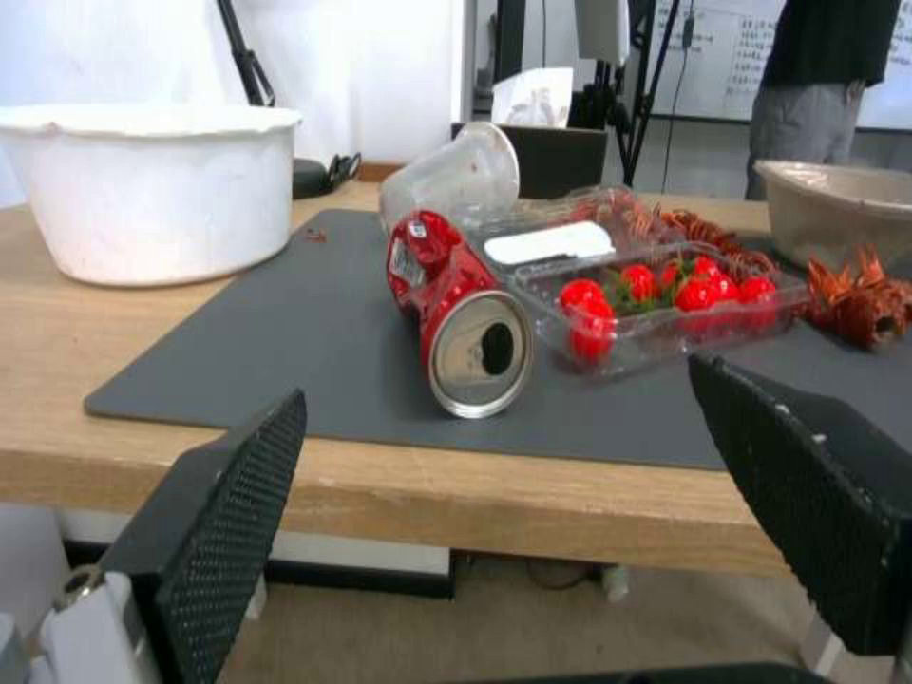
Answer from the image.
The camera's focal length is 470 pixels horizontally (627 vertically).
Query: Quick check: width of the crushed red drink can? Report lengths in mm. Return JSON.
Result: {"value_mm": 44}
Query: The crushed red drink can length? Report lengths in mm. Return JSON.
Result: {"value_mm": 133}
